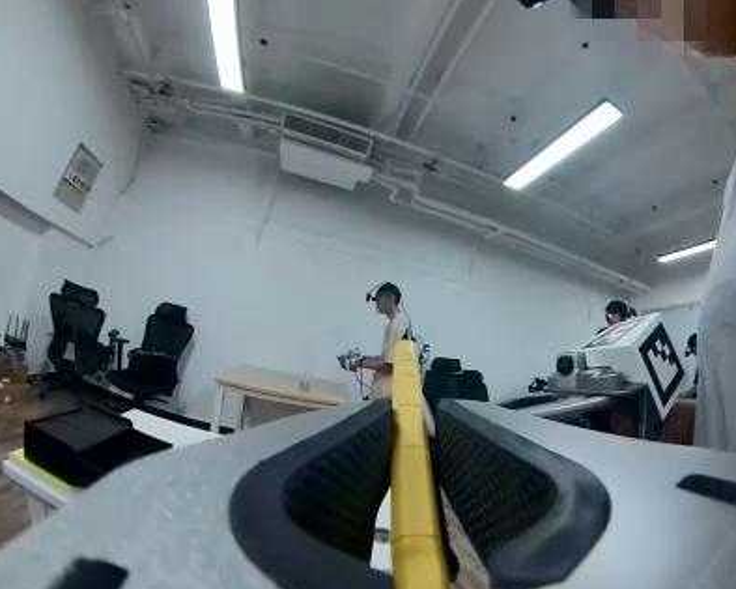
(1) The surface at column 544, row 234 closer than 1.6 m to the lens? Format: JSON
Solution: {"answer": false}
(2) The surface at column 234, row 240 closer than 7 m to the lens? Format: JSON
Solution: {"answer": true}
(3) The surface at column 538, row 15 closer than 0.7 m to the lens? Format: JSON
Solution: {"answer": false}
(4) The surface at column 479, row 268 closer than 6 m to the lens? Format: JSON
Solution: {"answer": true}
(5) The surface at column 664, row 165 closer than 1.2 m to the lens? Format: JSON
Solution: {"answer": false}
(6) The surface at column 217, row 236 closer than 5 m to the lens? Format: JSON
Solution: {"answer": true}
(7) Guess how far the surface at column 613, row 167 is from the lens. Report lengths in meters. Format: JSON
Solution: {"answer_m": 2.4}
